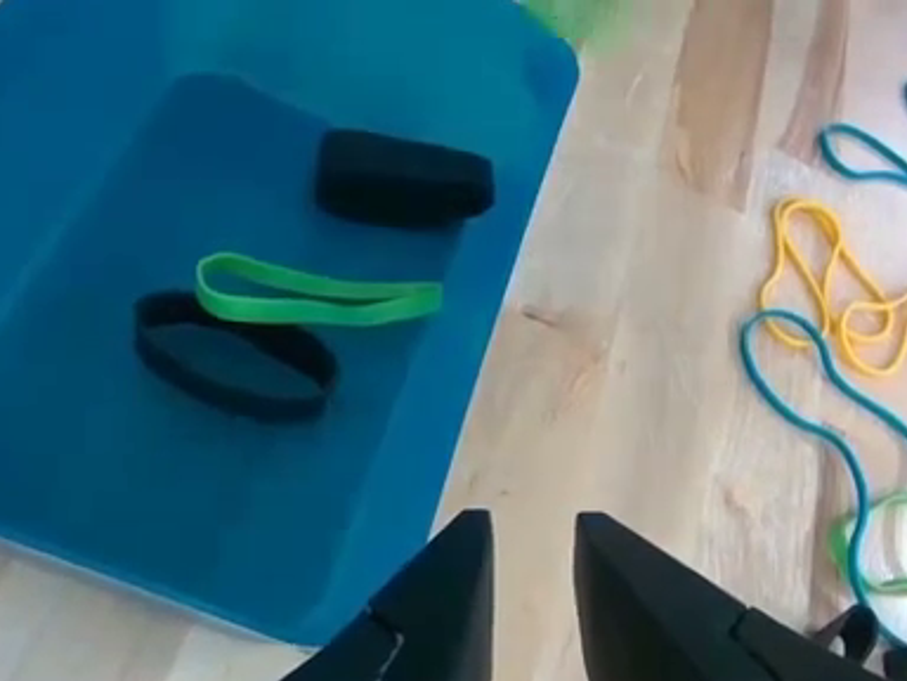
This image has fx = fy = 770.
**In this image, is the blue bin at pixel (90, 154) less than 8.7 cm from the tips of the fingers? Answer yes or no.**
No.

